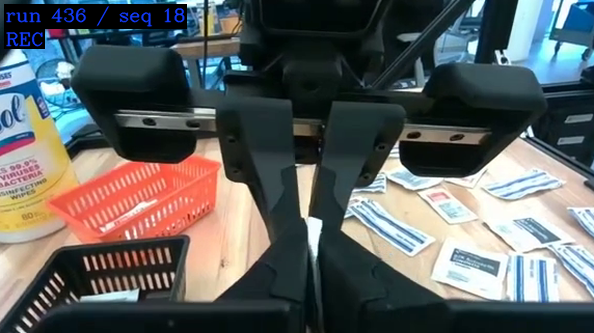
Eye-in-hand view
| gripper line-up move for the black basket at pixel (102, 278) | 163 millimeters to the left, then 124 millimeters down |
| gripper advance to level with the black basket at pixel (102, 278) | 143 millimeters |
